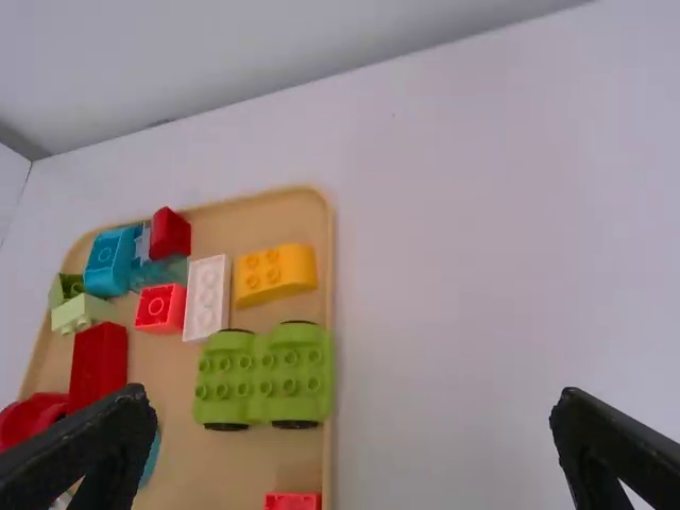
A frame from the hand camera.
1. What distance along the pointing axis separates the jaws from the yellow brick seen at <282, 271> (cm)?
I'd say 18.4 cm.
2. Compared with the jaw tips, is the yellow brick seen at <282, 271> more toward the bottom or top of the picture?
The yellow brick seen at <282, 271> is nearer the top of the picture than the jaw tips.
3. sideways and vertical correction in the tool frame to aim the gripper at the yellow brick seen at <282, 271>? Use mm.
Shift 47 mm to the left and 61 mm down.
